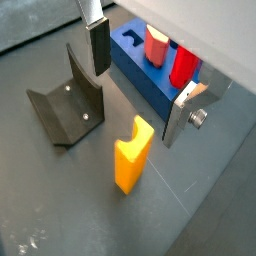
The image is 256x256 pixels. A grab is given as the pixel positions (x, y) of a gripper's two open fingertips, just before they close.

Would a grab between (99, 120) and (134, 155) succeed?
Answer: No

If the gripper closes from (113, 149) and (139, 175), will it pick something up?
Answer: Yes

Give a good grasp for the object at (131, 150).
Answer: [[125, 128], [141, 176]]

